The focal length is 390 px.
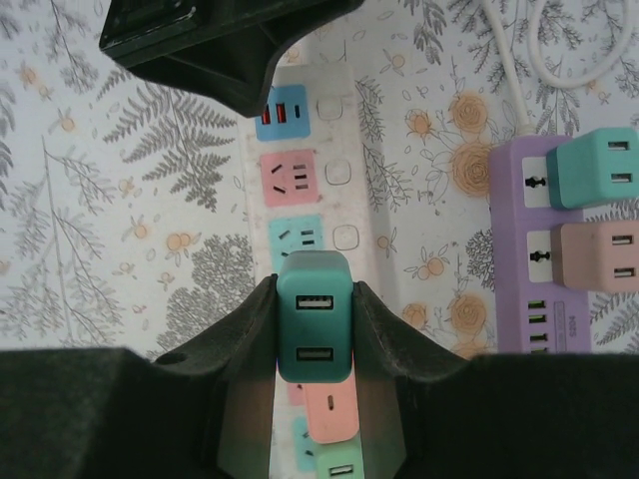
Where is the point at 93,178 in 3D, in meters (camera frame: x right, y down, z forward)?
(-0.157, -0.041, 0.269)

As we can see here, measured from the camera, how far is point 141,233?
27.0cm

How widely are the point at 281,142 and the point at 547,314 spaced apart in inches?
8.19

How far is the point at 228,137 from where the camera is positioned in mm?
276

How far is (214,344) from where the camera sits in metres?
0.08

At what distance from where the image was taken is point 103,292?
0.879 feet

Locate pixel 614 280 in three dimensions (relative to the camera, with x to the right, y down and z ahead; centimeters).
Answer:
(16.1, 2.4, 21.4)

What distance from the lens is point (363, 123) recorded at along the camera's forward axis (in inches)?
11.14

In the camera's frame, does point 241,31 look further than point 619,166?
No

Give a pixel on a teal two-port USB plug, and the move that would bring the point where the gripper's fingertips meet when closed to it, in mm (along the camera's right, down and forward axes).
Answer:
(315,319), offset (0, 8, -19)

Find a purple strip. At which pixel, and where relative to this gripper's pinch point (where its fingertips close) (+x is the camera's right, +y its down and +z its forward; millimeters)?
(539, 299), offset (146, 22, 109)

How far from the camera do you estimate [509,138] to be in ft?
0.95

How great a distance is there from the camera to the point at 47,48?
26.9cm

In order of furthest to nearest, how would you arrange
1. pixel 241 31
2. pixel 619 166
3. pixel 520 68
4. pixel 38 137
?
pixel 520 68 > pixel 38 137 > pixel 619 166 > pixel 241 31

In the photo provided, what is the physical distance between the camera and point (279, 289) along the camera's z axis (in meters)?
0.13

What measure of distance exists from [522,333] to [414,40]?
0.22m

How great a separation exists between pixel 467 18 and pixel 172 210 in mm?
258

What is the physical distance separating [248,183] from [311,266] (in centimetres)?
12.9

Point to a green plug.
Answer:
(344, 464)

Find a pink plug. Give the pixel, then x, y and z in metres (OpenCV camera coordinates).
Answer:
(599, 257), at (0.155, 0.011, 0.216)

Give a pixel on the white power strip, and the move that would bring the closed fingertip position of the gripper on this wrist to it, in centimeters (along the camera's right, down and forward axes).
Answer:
(312,150), offset (-0.4, -7.5, 10.0)

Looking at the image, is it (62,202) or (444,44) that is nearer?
(62,202)
